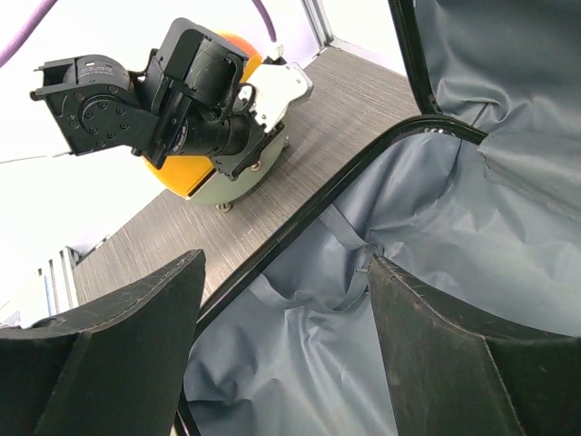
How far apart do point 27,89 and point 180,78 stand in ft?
0.374

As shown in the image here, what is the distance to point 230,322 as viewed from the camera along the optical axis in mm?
397

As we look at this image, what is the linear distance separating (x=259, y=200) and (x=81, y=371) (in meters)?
0.533

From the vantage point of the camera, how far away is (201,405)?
0.355 metres

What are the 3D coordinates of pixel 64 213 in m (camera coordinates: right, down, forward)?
(-0.463, -0.009, 0.718)

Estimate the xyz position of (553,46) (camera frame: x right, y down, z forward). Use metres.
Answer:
(0.233, -0.152, 0.314)

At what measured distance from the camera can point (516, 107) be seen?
0.378 metres

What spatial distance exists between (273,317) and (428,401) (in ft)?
1.148

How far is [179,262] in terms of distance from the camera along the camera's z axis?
127 millimetres

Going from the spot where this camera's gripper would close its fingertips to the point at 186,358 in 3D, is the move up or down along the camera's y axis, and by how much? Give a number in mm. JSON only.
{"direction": "down", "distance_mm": 33}

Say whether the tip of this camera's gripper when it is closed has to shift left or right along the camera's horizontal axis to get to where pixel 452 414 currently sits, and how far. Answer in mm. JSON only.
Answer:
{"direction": "right", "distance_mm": 37}

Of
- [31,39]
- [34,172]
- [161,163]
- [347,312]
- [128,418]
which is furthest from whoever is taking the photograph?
[34,172]

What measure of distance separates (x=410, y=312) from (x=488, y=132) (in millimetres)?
371

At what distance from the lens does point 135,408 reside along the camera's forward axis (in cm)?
8.7

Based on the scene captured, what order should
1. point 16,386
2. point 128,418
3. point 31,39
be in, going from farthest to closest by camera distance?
1. point 31,39
2. point 128,418
3. point 16,386

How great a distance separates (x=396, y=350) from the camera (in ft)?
0.364

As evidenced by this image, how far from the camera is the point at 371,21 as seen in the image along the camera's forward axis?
2.080 ft

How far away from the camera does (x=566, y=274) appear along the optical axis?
34.3 cm

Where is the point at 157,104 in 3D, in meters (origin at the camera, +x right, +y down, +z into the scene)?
(-0.118, -0.100, 0.310)

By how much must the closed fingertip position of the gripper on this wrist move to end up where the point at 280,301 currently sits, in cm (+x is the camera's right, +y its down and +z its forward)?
(-1.0, 7.4, 24.2)

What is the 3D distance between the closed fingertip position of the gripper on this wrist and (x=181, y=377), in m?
0.058

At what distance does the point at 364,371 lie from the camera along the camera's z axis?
1.221 feet

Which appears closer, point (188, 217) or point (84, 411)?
point (84, 411)

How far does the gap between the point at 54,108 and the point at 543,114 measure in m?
0.441

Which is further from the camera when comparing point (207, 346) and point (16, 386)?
point (207, 346)

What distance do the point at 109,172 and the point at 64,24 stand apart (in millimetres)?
268

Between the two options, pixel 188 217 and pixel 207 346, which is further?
pixel 188 217
